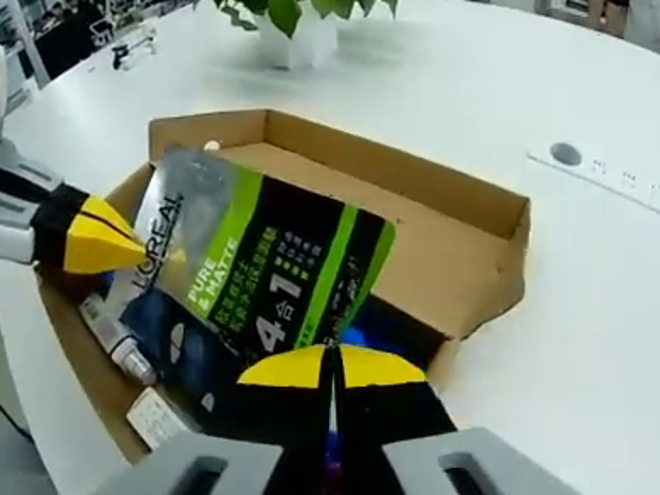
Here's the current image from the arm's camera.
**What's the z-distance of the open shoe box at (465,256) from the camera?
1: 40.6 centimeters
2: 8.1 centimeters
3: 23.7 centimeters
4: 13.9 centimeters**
3

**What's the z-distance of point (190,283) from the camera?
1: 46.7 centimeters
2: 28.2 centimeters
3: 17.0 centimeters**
3

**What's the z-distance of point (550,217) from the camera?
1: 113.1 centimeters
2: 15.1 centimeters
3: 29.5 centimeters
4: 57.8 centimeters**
3

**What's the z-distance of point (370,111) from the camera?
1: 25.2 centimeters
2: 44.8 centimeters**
2

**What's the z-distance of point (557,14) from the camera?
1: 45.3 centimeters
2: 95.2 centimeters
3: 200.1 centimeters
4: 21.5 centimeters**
3

